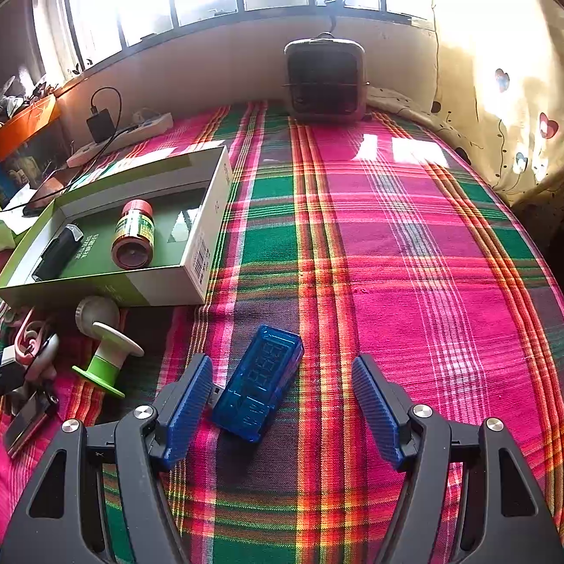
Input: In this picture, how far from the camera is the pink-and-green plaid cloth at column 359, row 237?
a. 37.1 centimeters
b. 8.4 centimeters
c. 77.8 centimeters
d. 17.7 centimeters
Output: d
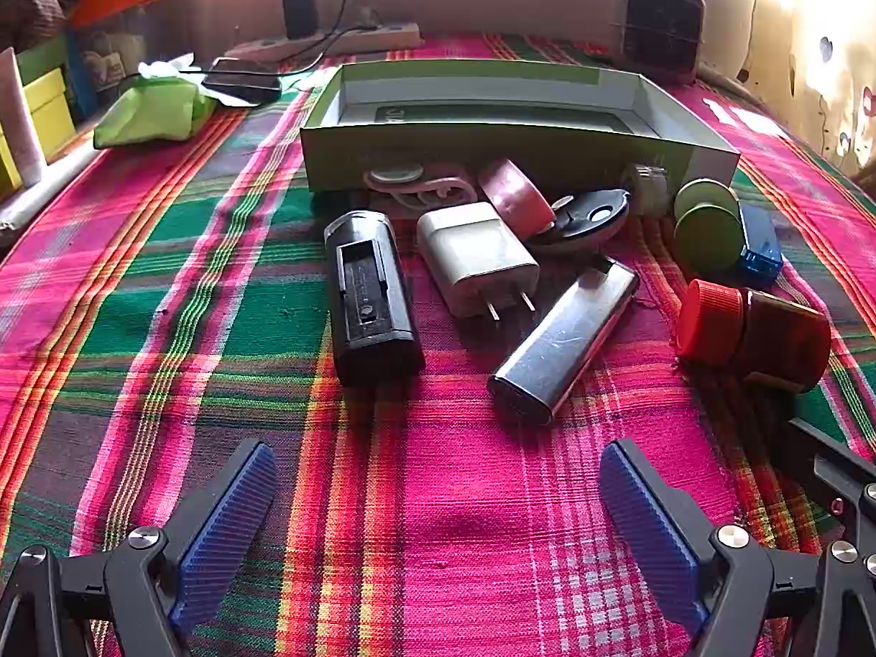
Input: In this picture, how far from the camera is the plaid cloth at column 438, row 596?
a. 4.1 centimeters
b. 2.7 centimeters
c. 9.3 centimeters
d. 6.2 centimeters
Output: c
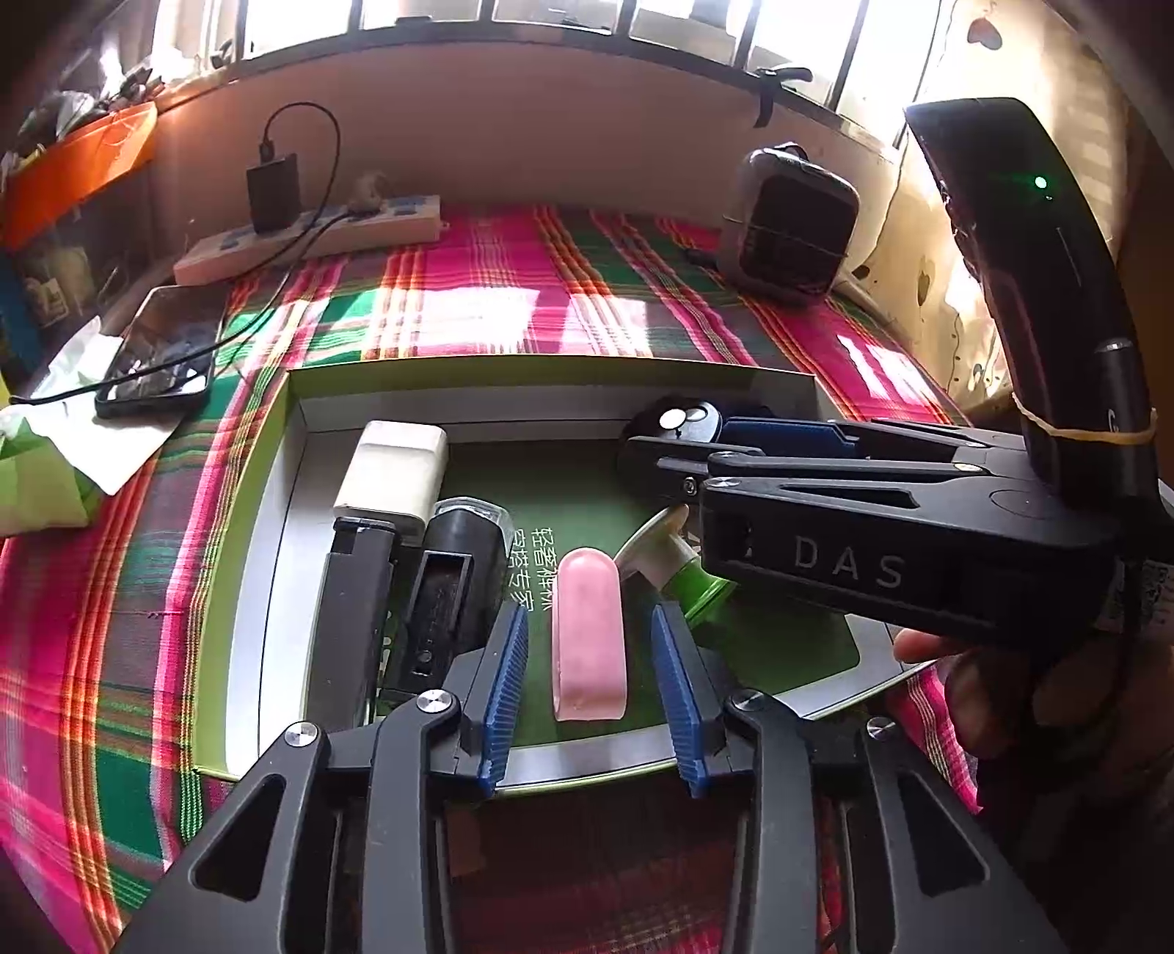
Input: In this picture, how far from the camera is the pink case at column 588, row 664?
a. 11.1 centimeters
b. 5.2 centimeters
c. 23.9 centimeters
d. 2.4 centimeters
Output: a
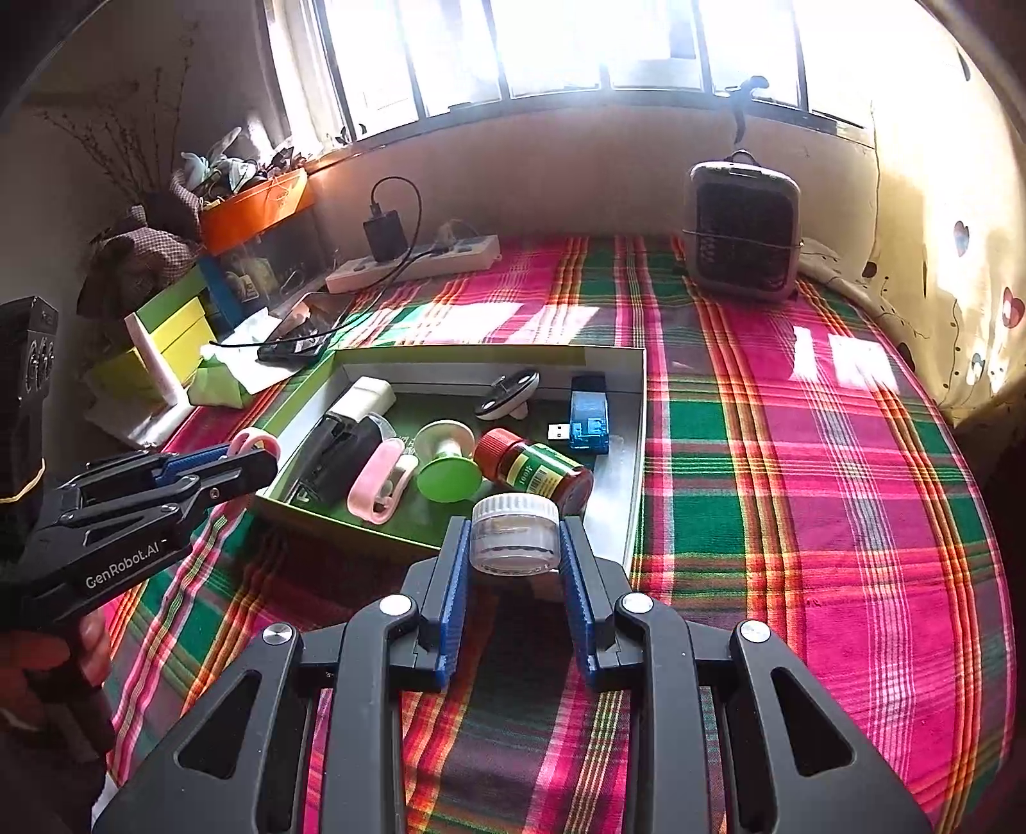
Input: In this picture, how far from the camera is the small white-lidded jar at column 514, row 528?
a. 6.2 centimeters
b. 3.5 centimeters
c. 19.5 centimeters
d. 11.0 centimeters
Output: d
